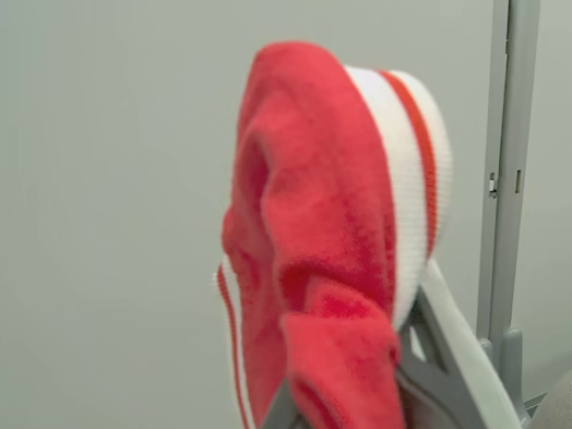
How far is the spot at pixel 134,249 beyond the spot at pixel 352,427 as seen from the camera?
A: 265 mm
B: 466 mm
B
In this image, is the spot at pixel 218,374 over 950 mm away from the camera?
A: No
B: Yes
A
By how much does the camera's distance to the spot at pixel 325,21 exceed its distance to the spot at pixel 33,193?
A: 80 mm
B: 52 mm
A
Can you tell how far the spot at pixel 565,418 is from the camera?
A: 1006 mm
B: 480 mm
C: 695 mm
B
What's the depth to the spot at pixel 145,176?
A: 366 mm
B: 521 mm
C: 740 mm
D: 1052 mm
B
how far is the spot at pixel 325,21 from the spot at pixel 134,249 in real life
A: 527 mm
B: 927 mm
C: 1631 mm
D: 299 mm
D
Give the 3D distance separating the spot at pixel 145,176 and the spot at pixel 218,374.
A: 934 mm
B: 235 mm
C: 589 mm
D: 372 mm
B
